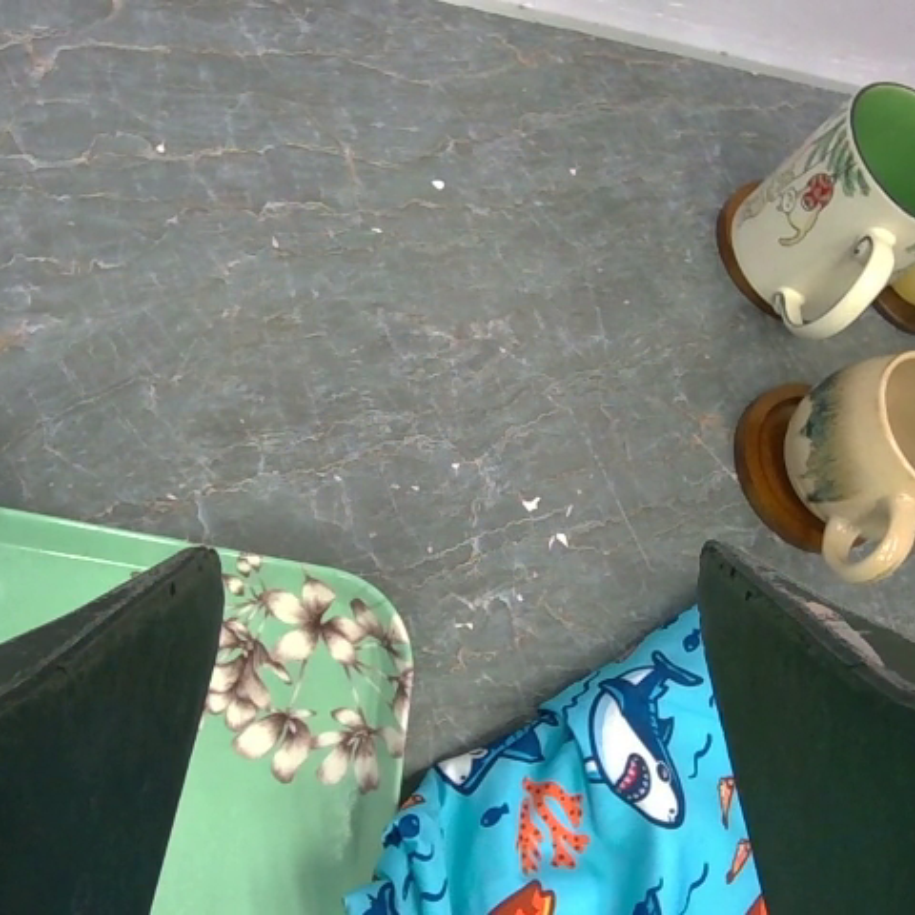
Question: Looking at the picture, would you say the beige cup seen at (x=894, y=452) is left or right of the blue fish-print cloth seen at (x=580, y=818)? Answer in JSON.
Answer: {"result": "right"}

Question: To reach the blue fish-print cloth seen at (x=580, y=818), does the ringed brown coaster seen at (x=793, y=523) need to go left or right, judging by the image? Answer in JSON.
Answer: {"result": "left"}

Question: Tell me whether the ringed brown coaster seen at (x=793, y=523) needs to go down or up in the image to reach the blue fish-print cloth seen at (x=580, y=818). Answer in JSON.
Answer: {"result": "down"}

Question: Take the beige cup as the reference point: in the frame, is the blue fish-print cloth seen at (x=580, y=818) up or down from it? Answer in JSON.
Answer: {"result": "down"}

